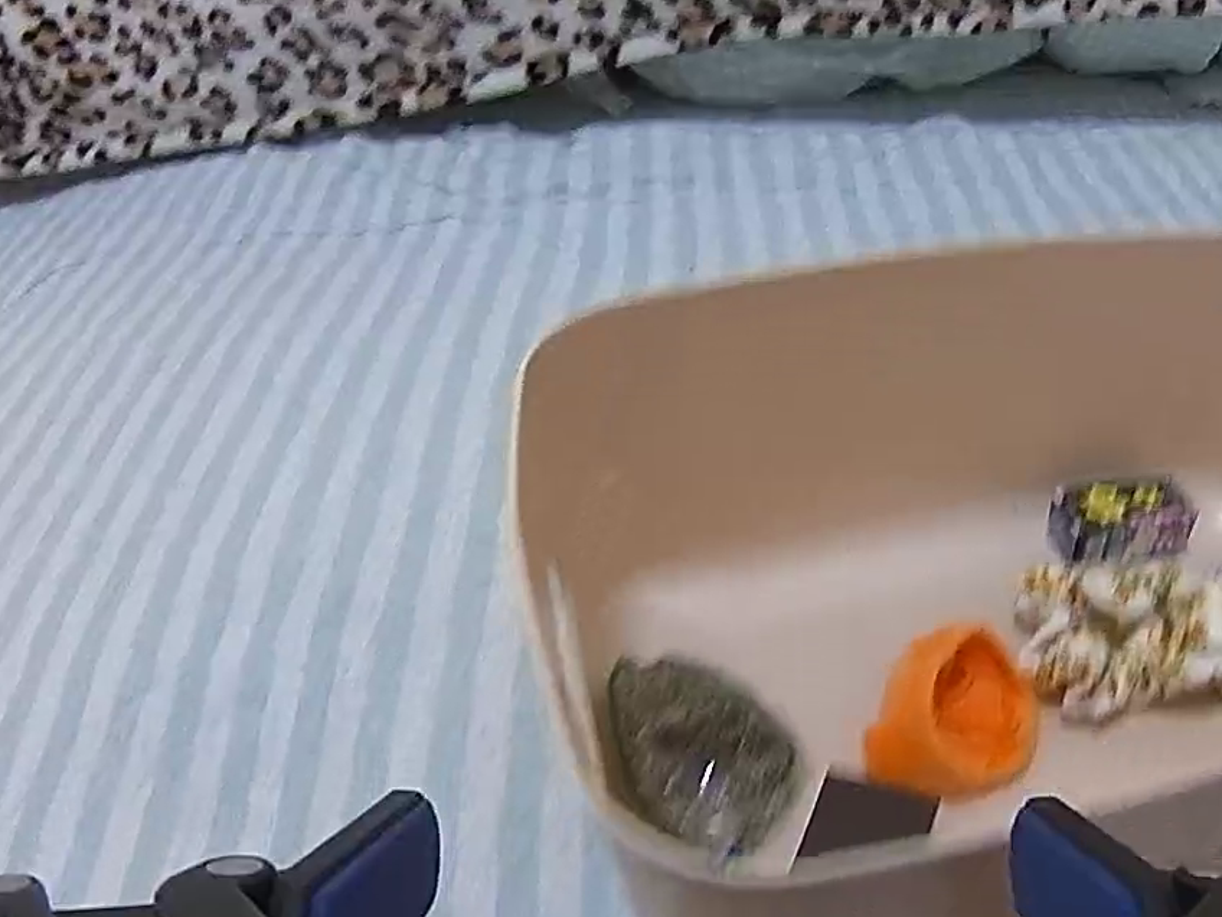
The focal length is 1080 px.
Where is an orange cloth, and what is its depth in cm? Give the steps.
Pixel: (954, 727)
Endpoints: (951, 626), (951, 795)
Span in pixels = 795 - 626 = 169 px
Actual span: about 5.1 cm
Distance from the camera = focal length * actual span / span in pixels = 1080 * 5.1 / 169 = 32.6 cm
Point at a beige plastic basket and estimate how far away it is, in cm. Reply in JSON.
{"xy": [770, 479], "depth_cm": 35.9}
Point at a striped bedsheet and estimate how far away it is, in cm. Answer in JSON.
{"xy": [65, 538], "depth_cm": 38.0}
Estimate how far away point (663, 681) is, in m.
0.316
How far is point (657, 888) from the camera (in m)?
0.187
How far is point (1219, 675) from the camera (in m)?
0.310
